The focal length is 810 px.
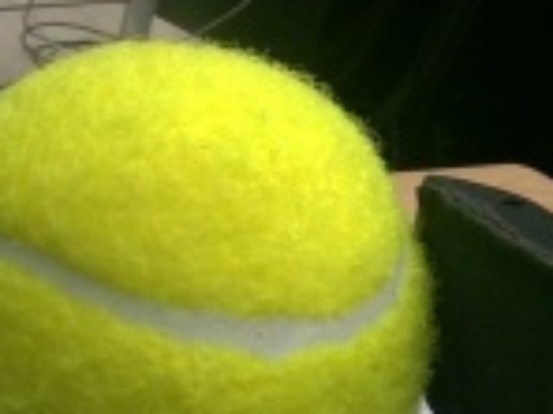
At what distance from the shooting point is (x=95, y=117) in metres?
0.071

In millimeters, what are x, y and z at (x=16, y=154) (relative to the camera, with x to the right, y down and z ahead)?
(-22, -5, 68)

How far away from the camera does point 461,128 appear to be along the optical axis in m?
1.726

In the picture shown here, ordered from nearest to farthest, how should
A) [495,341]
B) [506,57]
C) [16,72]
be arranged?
[495,341] < [506,57] < [16,72]

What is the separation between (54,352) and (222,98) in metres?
0.028

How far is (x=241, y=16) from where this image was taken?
2171mm

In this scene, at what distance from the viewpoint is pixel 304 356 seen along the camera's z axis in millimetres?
69

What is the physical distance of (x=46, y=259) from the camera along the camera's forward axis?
65mm

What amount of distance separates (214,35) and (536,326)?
221.2 centimetres

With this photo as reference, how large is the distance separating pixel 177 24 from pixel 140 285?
7.673ft

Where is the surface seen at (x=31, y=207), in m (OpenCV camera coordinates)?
(-0.020, 0.000, 0.065)

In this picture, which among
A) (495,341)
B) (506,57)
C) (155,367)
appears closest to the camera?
(155,367)

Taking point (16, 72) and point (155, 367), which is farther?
point (16, 72)

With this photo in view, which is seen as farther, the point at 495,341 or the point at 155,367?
the point at 495,341

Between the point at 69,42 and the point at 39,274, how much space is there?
7.864 feet

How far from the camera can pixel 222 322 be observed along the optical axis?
0.066 m

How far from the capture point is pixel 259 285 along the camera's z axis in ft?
0.222

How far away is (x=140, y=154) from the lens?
2.69 inches

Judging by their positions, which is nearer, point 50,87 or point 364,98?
point 50,87

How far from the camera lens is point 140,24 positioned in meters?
2.093

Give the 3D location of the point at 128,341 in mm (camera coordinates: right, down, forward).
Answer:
(-12, 11, 63)

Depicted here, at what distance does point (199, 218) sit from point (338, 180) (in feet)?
0.052

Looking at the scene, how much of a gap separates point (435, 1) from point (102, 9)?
4.027ft
